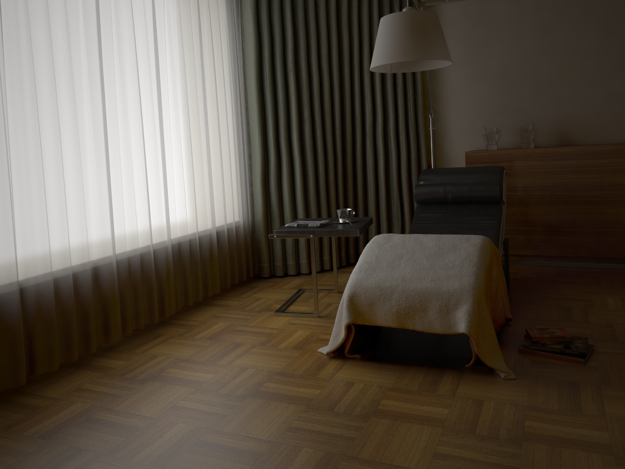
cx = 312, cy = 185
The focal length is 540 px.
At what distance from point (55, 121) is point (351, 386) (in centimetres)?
180

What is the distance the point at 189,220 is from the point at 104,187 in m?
0.78

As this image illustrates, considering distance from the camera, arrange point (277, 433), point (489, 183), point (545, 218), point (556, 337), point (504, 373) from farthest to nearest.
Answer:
point (545, 218) → point (489, 183) → point (556, 337) → point (504, 373) → point (277, 433)

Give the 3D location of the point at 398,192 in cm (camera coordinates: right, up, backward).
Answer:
(72, -6, -452)

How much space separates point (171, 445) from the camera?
1861 mm

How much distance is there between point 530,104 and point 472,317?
9.08ft

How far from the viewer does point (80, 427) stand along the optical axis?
2025 millimetres

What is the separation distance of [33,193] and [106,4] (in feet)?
3.55

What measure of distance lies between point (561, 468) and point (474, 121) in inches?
133

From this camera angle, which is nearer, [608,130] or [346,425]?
[346,425]

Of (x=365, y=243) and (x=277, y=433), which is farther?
(x=365, y=243)

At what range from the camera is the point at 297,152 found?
4.17 metres

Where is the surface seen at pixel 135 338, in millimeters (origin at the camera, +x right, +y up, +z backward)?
(-981, -844, -2981)

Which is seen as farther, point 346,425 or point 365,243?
point 365,243

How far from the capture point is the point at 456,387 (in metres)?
2.18

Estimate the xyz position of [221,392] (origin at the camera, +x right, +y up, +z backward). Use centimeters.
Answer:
(-38, -86, -225)

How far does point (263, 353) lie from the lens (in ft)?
8.70

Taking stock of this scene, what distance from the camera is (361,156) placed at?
4452 mm

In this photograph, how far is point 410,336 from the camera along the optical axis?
2.77m

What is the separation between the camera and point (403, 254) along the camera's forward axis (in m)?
2.62

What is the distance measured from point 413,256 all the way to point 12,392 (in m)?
1.90

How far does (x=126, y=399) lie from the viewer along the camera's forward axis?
223cm

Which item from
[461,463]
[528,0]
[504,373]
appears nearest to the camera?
[461,463]
